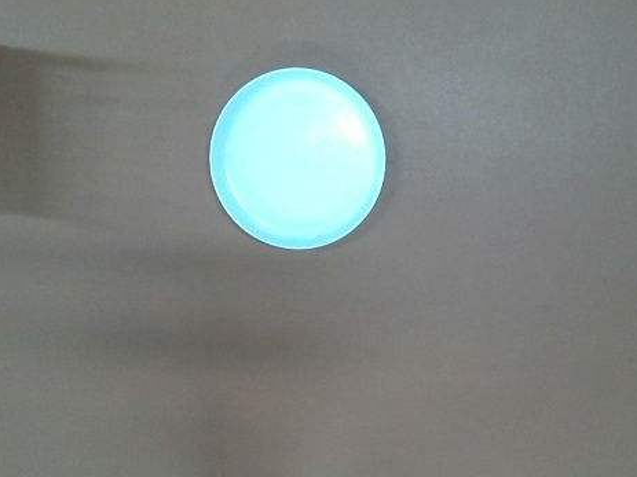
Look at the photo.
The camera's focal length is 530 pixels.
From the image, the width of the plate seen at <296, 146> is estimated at 18.3 cm.
